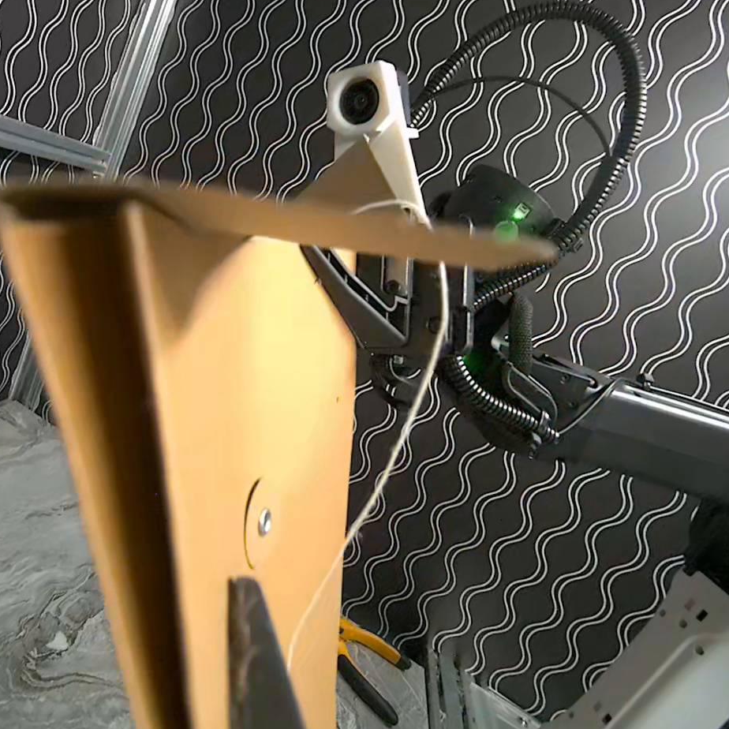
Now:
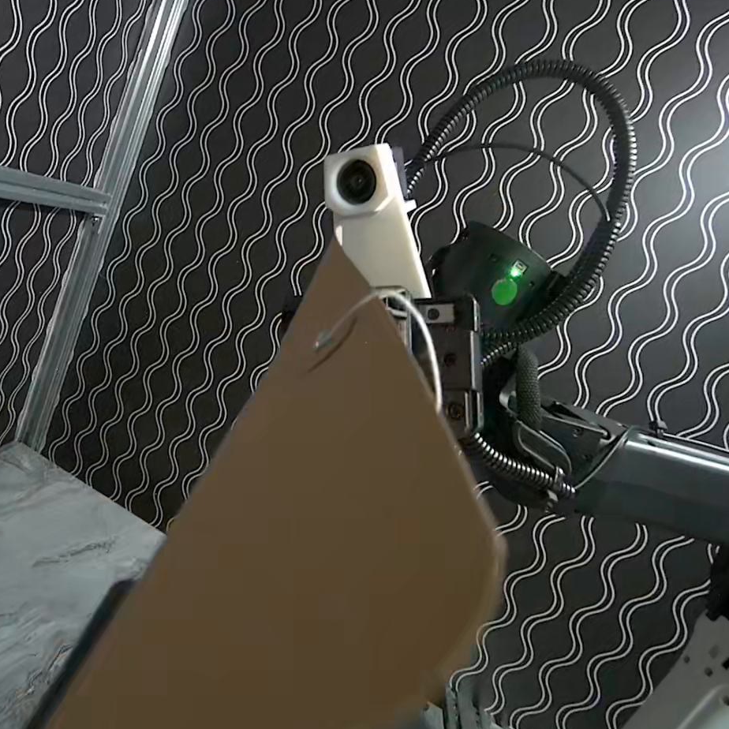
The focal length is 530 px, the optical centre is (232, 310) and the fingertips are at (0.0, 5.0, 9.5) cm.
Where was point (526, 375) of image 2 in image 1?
[520, 320]
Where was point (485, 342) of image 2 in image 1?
[480, 282]
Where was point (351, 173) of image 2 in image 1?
[354, 92]
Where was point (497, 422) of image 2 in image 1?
[487, 364]
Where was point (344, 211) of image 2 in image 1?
[345, 130]
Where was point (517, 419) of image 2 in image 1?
[507, 361]
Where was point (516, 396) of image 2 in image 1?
[508, 340]
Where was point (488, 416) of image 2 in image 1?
[478, 354]
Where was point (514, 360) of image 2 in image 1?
[508, 306]
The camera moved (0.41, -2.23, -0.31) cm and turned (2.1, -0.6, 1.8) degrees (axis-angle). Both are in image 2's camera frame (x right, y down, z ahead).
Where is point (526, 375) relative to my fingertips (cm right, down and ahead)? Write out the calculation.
Same point in image 1: (520, 320)
Lens distortion: small, but non-square pixels can throw off triangulation
Depth by eye ≈ 28.0 cm
Right of the camera ≈ 15.6 cm
Down from the camera ≈ 3.2 cm
From the fingertips = (right, down, depth) − fingertips = (15.6, 3.2, 28.0) − (0.0, 5.0, 9.5) = (15.6, -1.8, 18.5) cm
If I closed now, would that point be between the fingertips? no
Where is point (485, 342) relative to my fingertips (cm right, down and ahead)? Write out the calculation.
Same point in image 1: (480, 282)
Lens distortion: small, but non-square pixels can throw off triangulation
Depth by eye ≈ 28.3 cm
Right of the camera = (x − centre x) × depth / focal length = (485 − 232) × 28.3 / 530 = 13.5 cm
Down from the camera = (y − centre y) × depth / focal length = (342 − 310) × 28.3 / 530 = 1.7 cm
From the fingertips = (right, down, depth) − fingertips = (13.5, 1.7, 28.3) − (0.0, 5.0, 9.5) = (13.5, -3.3, 18.8) cm
If I closed now, would that point be between the fingertips? no
